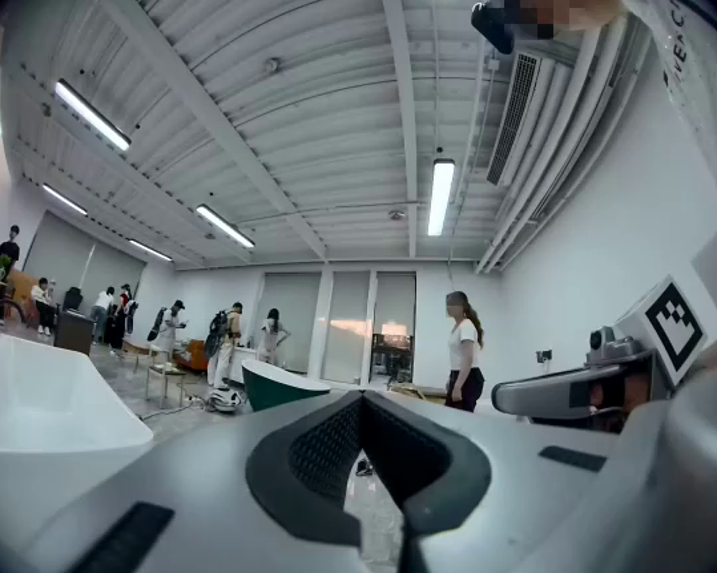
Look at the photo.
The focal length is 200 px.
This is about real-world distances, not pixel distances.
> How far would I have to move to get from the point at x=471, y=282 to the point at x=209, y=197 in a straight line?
About 4.723 m.
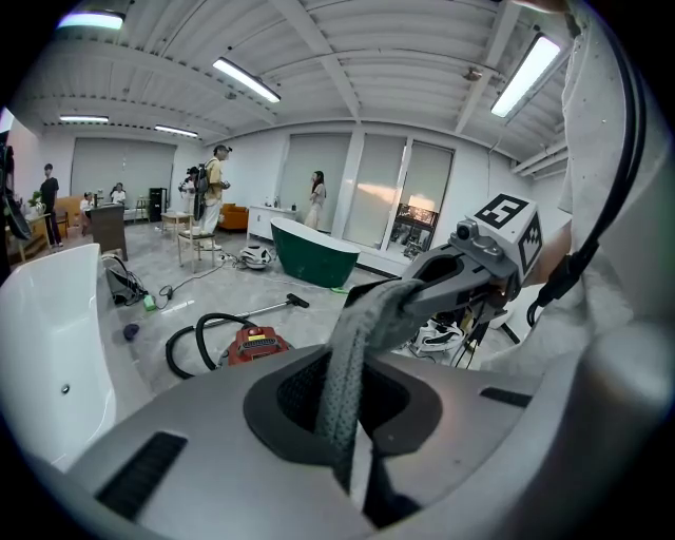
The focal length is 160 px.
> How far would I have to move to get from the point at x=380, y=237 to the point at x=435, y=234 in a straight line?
About 1.028 m.
